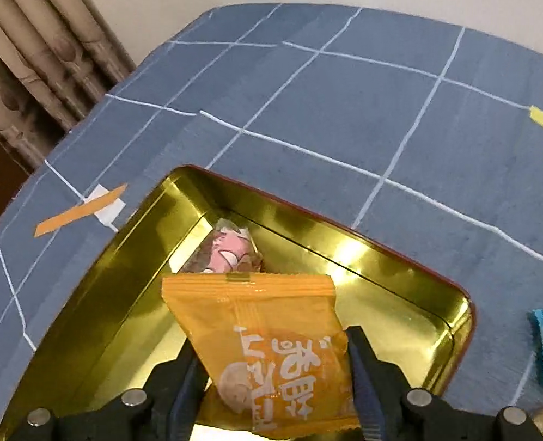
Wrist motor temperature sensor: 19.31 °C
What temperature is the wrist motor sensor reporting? The wrist motor sensor reports 19.31 °C.
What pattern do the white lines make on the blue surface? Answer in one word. Grid
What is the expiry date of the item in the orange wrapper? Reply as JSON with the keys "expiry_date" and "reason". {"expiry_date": null, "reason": "No expiry date can be made out in the photo, so I can't tell."}
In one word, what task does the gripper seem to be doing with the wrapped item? Packing
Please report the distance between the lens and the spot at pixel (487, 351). approximately 13.1 centimeters
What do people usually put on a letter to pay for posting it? A postage stamp
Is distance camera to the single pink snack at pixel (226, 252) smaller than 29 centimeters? yes
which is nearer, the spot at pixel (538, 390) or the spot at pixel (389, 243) the spot at pixel (538, 390)
